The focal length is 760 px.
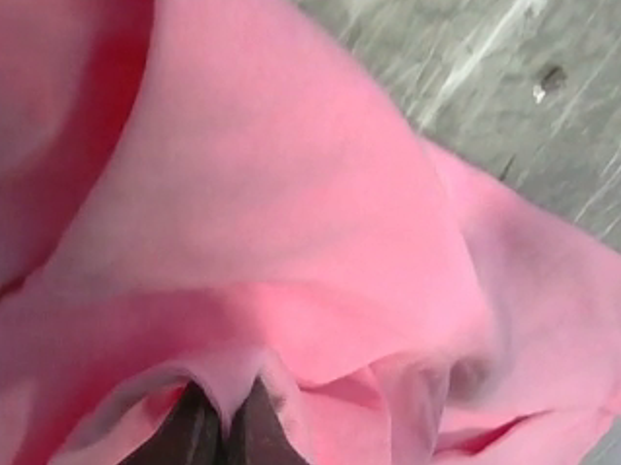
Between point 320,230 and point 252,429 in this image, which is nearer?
point 252,429

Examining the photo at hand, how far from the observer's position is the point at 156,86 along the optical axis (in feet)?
0.361

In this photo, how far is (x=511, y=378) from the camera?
365 mm

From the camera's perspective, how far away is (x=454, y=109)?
216 millimetres

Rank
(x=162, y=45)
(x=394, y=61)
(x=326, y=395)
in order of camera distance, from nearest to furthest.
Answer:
1. (x=162, y=45)
2. (x=394, y=61)
3. (x=326, y=395)

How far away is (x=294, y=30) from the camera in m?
0.125

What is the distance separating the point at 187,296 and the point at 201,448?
0.050m

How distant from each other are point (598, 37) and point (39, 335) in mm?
202

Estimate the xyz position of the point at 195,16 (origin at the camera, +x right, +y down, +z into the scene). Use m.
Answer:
(-0.016, -0.030, 0.109)

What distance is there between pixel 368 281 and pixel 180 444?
0.088 meters

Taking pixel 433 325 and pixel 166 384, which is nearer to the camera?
pixel 166 384

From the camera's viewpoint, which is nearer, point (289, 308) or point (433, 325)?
point (289, 308)

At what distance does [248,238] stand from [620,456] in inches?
33.04

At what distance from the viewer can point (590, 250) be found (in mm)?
348

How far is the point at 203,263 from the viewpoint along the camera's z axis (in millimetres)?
143

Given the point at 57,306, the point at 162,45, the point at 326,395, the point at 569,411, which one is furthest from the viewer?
the point at 569,411

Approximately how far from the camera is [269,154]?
0.431 ft

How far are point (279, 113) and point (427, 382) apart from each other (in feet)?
0.468

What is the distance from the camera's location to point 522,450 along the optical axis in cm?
45.5

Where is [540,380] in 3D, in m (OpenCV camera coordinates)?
(0.120, 0.078, 0.400)

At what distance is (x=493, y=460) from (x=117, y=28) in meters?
0.364

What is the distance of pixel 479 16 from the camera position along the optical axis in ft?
0.660

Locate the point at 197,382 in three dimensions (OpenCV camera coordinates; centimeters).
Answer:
(-2.0, 2.6, 13.1)
